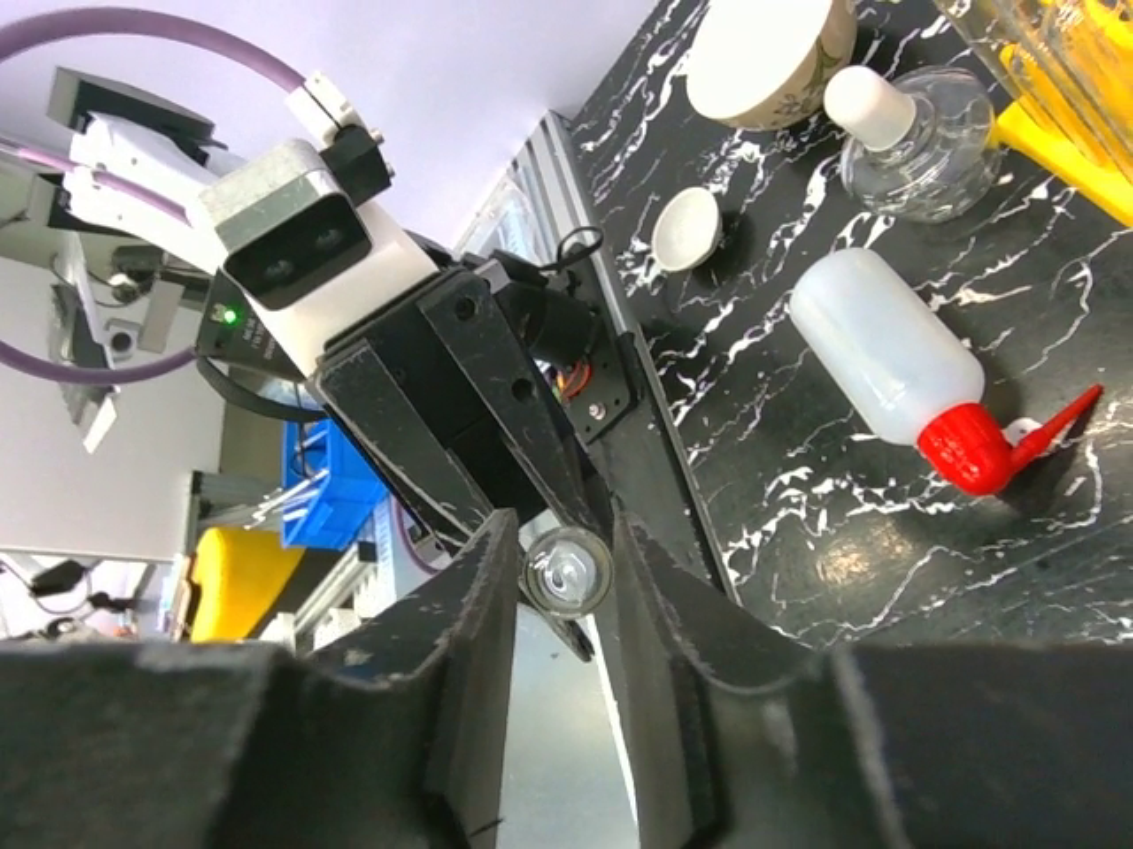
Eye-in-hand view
If the red cap at x=965, y=446 were picked up and set down at the white bowl at x=691, y=225, it would have traveled across the image to the left.
The white bowl at x=691, y=225, as compared with the bottle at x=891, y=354, is found further to the left in the image.
Pushing the bottle to the white bowl at x=691, y=225 moves it, in depth from the camera, farther
the red cap at x=965, y=446 is the destination; in depth from the camera, the white bowl at x=691, y=225 goes closer
Along the image's vertical axis, the bottle is displaced from the white bowl at x=691, y=225 in this direction: down.
